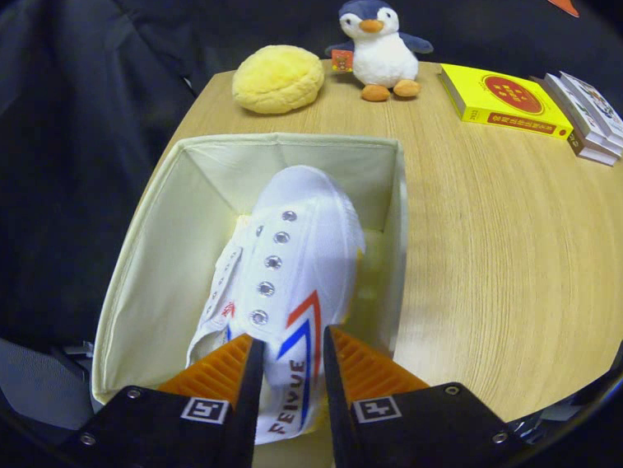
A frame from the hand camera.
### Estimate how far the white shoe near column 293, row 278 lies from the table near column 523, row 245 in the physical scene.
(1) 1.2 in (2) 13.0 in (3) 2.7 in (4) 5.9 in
(2)

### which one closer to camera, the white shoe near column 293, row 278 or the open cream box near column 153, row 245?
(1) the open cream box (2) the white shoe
(2)

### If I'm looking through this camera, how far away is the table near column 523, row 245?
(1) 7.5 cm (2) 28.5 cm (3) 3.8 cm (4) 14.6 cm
(2)

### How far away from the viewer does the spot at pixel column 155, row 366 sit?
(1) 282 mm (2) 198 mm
(2)

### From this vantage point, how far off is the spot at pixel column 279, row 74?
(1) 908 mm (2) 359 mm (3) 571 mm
(2)

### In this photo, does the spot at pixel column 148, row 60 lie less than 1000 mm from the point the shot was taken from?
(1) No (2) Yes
(2)

